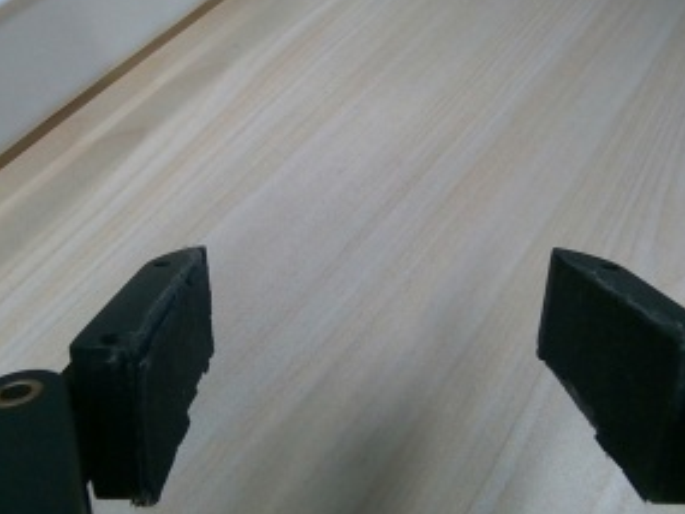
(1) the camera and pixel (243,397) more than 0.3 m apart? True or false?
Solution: False.
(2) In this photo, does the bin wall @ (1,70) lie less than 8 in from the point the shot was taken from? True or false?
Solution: True.
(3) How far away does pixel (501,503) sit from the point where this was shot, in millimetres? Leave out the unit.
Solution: 130
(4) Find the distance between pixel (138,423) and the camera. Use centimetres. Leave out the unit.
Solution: 6.7
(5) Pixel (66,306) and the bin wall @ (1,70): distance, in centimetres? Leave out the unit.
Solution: 7.1
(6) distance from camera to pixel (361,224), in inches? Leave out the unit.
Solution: 6.6
